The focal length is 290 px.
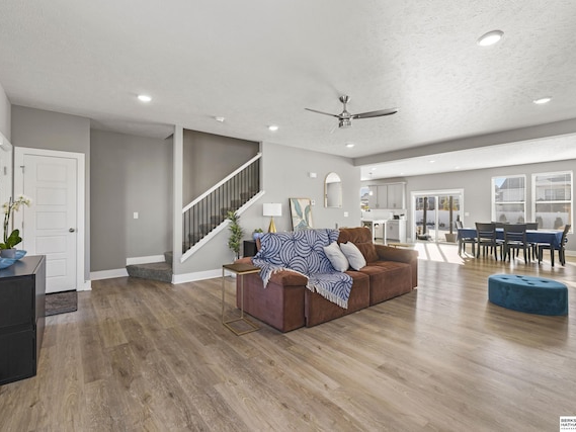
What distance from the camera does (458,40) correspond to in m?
2.61

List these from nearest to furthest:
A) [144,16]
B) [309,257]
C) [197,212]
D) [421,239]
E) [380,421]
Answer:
[380,421] < [144,16] < [309,257] < [197,212] < [421,239]

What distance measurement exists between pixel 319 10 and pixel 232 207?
190 inches

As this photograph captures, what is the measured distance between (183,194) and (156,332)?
11.9 feet

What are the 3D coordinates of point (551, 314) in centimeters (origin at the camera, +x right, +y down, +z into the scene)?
(331, 124, 354)

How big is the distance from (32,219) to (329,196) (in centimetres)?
629

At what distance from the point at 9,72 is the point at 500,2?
16.1 ft

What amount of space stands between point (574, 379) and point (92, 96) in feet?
19.6

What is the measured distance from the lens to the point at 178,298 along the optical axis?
4418mm

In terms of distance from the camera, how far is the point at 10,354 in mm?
2240

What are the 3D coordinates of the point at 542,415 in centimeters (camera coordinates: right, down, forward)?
(162, 127, 180)

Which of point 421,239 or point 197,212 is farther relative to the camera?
point 421,239

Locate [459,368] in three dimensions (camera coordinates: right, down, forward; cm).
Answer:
(142, 127, 236)

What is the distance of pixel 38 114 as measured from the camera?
14.9ft

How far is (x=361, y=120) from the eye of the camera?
197 inches

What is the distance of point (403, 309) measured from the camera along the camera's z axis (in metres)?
3.87

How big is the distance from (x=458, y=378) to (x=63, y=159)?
19.5 feet

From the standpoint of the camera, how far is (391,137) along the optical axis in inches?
240

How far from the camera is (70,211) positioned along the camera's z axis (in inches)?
188

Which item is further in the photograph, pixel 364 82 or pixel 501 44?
pixel 364 82

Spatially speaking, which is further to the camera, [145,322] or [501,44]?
[145,322]

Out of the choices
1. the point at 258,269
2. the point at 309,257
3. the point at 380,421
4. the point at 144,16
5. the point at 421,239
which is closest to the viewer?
the point at 380,421

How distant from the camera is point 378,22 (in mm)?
2392
